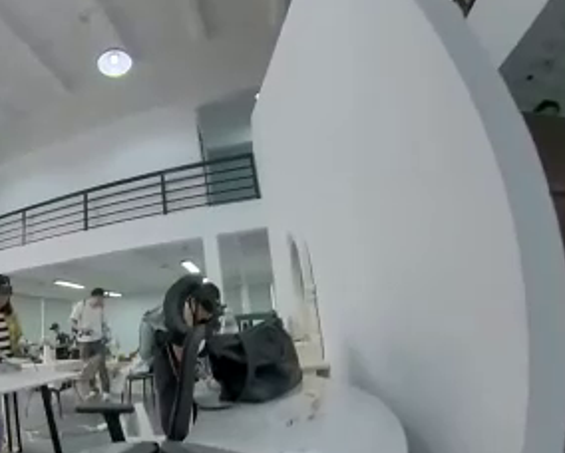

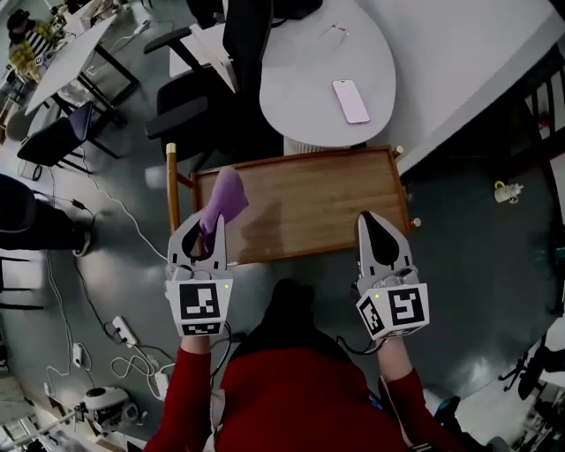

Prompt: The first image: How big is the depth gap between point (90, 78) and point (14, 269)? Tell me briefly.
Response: Approximately 0.85 m.

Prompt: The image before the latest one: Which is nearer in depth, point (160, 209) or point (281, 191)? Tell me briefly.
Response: Point (281, 191).

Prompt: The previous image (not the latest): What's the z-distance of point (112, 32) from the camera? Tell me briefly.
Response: Depth: 4.16 m.

